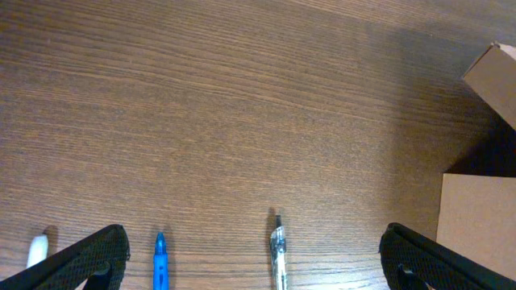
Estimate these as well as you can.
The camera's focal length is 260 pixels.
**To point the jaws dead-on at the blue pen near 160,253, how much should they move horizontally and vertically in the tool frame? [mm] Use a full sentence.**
The alignment correction needed for the blue pen near 160,253 in the end effector's frame is 80 millimetres left and 102 millimetres down.

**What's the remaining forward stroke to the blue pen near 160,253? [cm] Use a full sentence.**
The forward offset of the blue pen near 160,253 from the gripper's fingertips along the tool axis is 8.3 centimetres.

